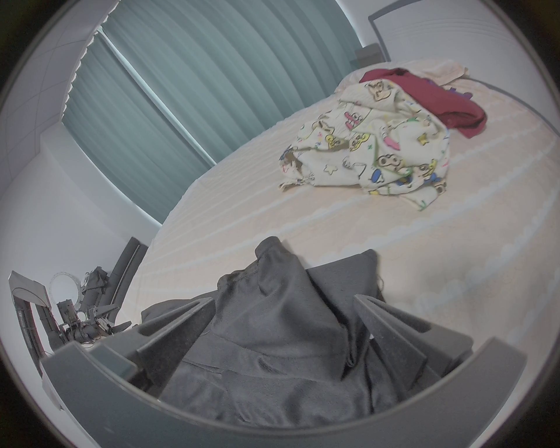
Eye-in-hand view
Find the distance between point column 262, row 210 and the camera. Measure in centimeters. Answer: roughly 32 cm
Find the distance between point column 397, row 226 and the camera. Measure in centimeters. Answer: roughly 15 cm
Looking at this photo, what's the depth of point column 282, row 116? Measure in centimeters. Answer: roughly 118 cm
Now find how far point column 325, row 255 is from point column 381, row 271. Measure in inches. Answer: roughly 3 in
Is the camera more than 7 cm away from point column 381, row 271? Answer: yes
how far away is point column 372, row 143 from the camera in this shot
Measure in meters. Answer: roughly 0.17 m
